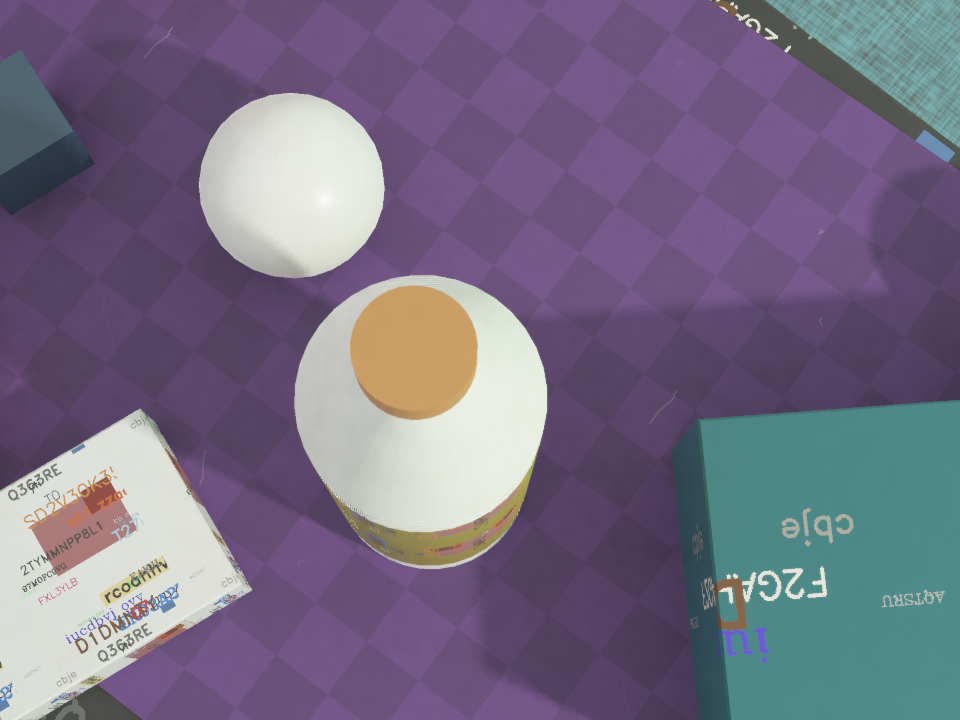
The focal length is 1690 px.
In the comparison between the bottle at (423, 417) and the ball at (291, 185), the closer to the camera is the bottle.
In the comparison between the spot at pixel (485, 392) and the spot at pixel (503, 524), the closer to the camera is the spot at pixel (485, 392).
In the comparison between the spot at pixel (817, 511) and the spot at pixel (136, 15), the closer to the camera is the spot at pixel (817, 511).
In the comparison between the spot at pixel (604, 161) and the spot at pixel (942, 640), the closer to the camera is the spot at pixel (942, 640).
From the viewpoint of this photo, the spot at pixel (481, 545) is 561 mm away.
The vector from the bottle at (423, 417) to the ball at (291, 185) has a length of 180 mm.
